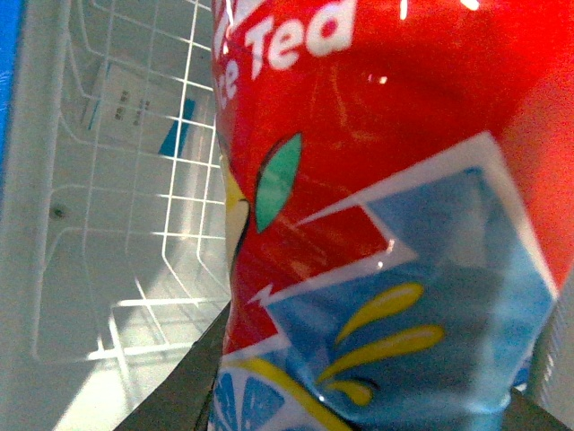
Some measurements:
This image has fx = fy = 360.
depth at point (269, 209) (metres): 0.06
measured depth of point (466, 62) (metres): 0.05
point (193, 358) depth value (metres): 0.07
